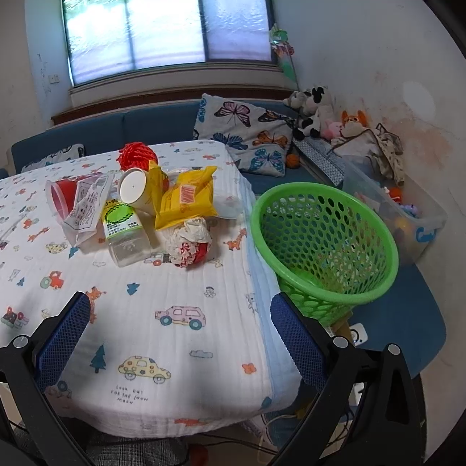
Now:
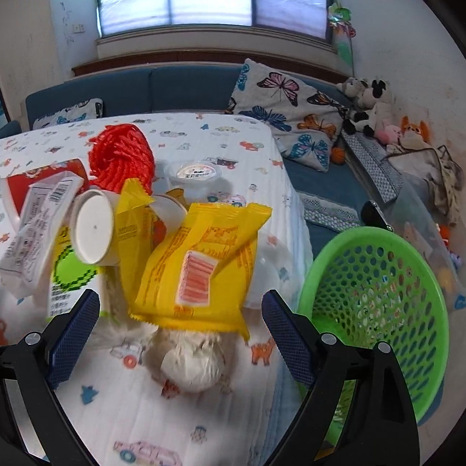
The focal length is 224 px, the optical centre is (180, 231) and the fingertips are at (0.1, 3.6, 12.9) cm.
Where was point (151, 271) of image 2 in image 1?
[165, 198]
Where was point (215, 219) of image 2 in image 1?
[192, 176]
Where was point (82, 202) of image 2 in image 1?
[125, 176]
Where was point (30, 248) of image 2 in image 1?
[83, 214]
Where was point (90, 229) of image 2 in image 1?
[130, 188]
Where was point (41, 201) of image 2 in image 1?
[86, 191]
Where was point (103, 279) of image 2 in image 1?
[137, 216]
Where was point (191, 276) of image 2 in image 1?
[184, 193]
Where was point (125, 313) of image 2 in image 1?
[151, 230]
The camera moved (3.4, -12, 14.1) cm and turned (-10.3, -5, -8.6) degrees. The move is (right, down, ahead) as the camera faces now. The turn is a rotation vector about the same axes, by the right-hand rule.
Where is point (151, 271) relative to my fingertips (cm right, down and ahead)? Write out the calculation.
Same point in image 1: (165, 198)
Lens distortion: small
Without the rotation = (165, 198) rotated by (10.3, 5, 8.6) degrees = (193, 155)
Parallax in y = 155 - 271 = -116 px
Pixels from centre = 155 - 231 = -76 px
Depth = (focal length * move down - pixels from centre * move ahead) / parallax = (224 * (-12) - (-76) * 14.1) / (-116) = (-2688 - (-1071.6)) / (-116) = -1616.4 / (-116) = 13.9 cm
Right of the camera = (x - centre x) * depth / focal length = (151 - 180) * 13.9 / 224 = -1.8 cm
Down from the camera = (y - centre y) * depth / focal length = (271 - 231) * 13.9 / 224 = 2.5 cm
From the fingertips = (right, down, depth) - fingertips = (-1.8, 2.5, 13.9) - (0.1, 3.6, 12.9) = (-1.9, -1.1, 1.0) cm
Would closing now pinch that exact spot? maybe
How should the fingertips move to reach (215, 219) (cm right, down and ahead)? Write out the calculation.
Same point in image 1: (192, 176)
Lens distortion: small
Without the rotation = (192, 176) rotated by (10.3, 5, 8.6) degrees = (225, 134)
Parallax in y = 134 - 219 = -85 px
Pixels from centre = 134 - 231 = -97 px
Depth = (focal length * move down - pixels from centre * move ahead) / parallax = (224 * (-12) - (-97) * 14.1) / (-85) = (-2688 - (-1367.7)) / (-85) = -1320.3 / (-85) = 15.5 cm
Right of the camera = (x - centre x) * depth / focal length = (215 - 180) * 15.5 / 224 = 2.4 cm
Down from the camera = (y - centre y) * depth / focal length = (219 - 231) * 15.5 / 224 = -0.8 cm
From the fingertips = (right, down, depth) - fingertips = (2.4, -0.8, 15.5) - (0.1, 3.6, 12.9) = (2.3, -4.4, 2.6) cm
Would closing now pinch that exact spot? no
